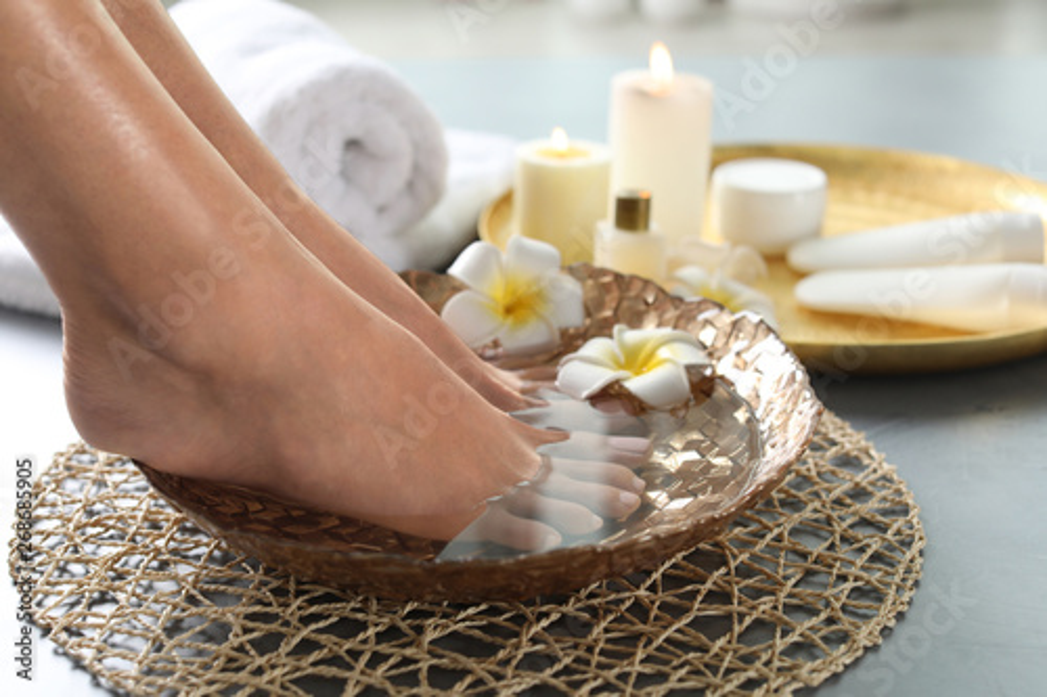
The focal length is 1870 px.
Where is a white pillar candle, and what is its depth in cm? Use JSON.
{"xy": [662, 141], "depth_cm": 113.5}
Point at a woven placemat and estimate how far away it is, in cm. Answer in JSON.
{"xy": [539, 647], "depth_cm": 72.2}
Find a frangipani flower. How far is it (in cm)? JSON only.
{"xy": [635, 365], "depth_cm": 86.7}
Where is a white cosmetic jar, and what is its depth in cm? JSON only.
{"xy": [767, 201], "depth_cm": 110.6}
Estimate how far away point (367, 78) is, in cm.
103.6
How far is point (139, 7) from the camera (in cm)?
78.6
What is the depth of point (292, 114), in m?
1.02
